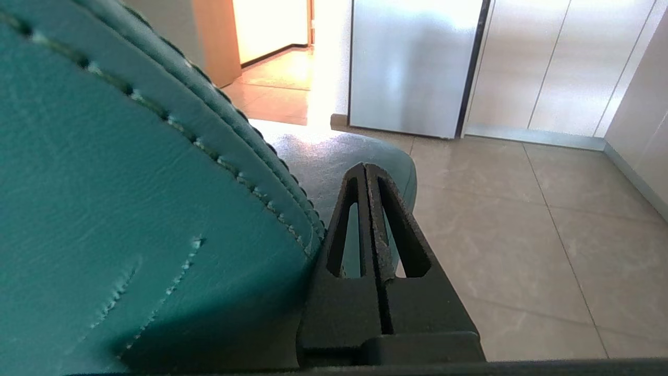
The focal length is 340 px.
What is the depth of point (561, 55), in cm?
161.4
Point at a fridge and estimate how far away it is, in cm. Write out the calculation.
Pixel: (416, 37)
Edges: (351, 64), (474, 69)
Span in pixels = √((474 - 351)² + (69 - 64)²) = 123 px
Physical span ≈ 65.2 cm
Depth = focal length · physical span / span in pixels = 340 · 65.2 / 123 = 180.2 cm
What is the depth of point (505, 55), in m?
1.68
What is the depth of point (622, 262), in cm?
114.0
